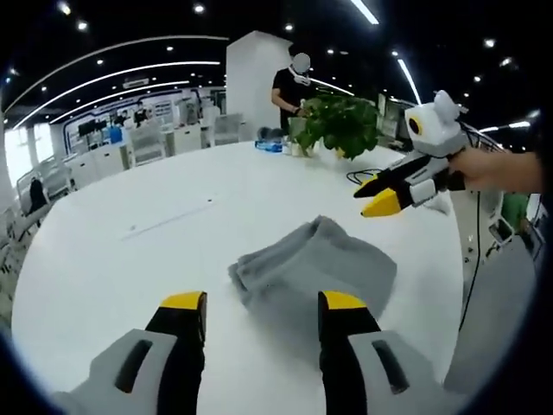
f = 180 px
Question: please estimate depth for the point at 133,318
Round it. Write numbers in words.
Answer: sixteen centimetres

Question: please estimate depth for the point at 281,91
Round it. Write numbers in words.
Answer: one hundred thirty-six centimetres

Question: please estimate depth for the point at 210,161
Round it. Write numbers in words.
Answer: seventy-three centimetres

Question: please estimate depth for the point at 403,190
Round it. Write numbers in words.
Answer: eighteen centimetres

Question: please estimate depth for the point at 401,259
Round it. Write numbers in words.
Answer: twenty-seven centimetres

